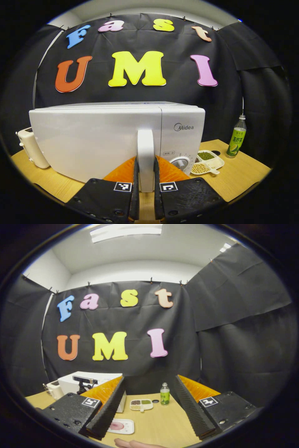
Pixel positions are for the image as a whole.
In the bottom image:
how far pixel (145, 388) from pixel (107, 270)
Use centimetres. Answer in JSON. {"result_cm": 169.6}
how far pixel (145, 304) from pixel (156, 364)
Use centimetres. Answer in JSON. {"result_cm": 66.5}
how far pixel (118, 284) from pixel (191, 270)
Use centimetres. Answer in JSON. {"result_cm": 146.8}
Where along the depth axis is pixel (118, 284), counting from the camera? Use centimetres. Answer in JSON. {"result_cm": 96.1}
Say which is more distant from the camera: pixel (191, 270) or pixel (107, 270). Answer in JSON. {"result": "pixel (191, 270)"}
